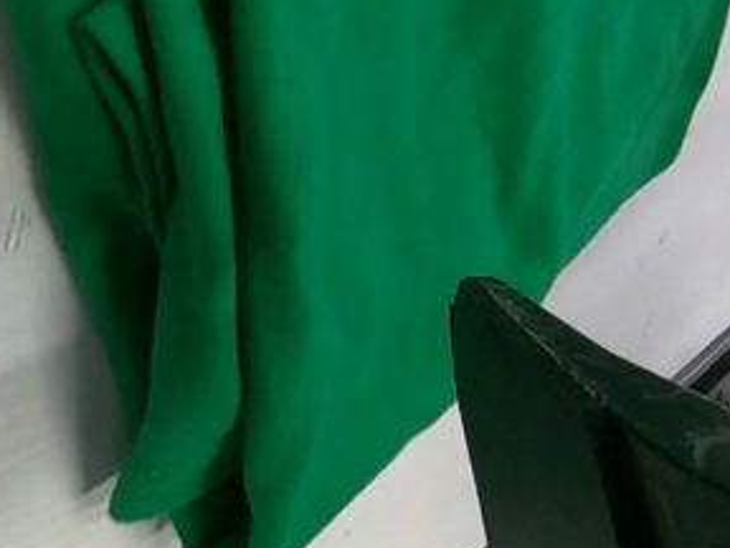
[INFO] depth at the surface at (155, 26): 0.133 m
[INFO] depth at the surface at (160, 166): 0.150 m
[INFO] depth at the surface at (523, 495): 0.117 m
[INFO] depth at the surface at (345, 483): 0.215 m
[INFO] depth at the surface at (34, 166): 0.151 m
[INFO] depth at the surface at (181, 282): 0.157 m
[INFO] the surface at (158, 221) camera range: 0.158 m
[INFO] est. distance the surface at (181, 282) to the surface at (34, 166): 0.030 m
